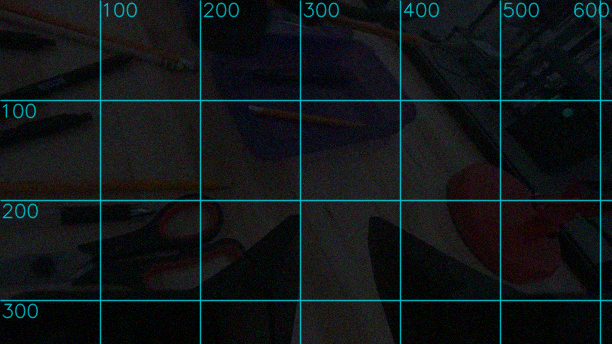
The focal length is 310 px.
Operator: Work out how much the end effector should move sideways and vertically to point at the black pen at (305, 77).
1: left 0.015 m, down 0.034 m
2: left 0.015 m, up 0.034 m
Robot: 2
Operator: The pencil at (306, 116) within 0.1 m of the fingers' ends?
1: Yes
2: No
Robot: 2
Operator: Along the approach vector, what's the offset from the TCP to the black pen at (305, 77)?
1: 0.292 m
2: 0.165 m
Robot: 1
